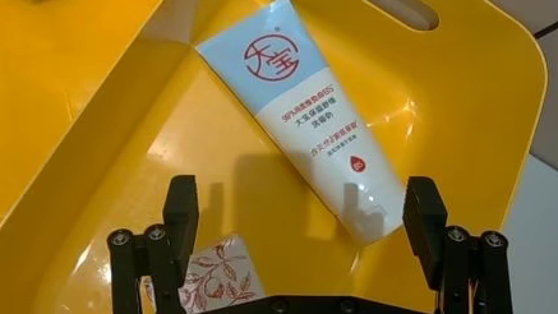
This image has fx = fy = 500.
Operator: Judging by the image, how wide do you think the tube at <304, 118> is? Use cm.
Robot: about 6 centimeters
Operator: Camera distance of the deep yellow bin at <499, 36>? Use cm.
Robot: about 30 centimeters
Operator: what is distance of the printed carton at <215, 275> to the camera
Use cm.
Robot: about 33 centimeters
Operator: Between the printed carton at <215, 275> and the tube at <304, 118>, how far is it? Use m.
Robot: about 0.12 meters
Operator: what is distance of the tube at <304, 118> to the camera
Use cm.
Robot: about 34 centimeters
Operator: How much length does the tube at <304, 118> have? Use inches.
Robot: about 7 inches
